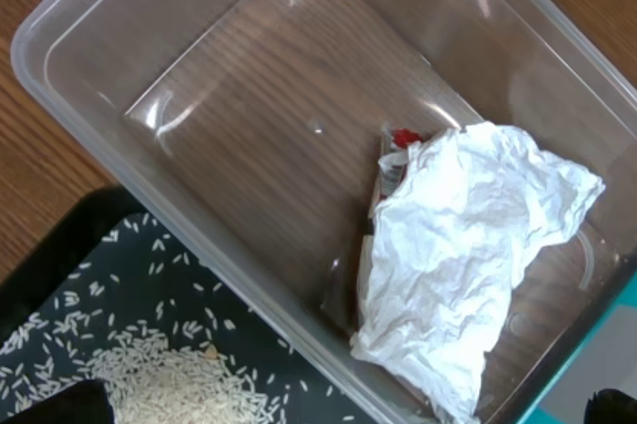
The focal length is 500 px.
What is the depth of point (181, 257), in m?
0.288
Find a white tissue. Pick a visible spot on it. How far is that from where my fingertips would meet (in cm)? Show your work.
Where the fingertips would meet: pixel (345, 410), depth ≈ 9.5 cm
White tissue: pixel (490, 201), depth ≈ 27.5 cm
Forward = object depth − fingertip depth = 27.5 − 9.5 = 18.0 cm
Right of the fingertips ≈ 7.9 cm
Down from the fingertips ≈ -5.2 cm
Distance = √(forward² + right² + down²) = √(18.0² + 7.9² + (-5.2)²) = 20.3 cm
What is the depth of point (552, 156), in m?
0.290
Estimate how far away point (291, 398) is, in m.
0.292
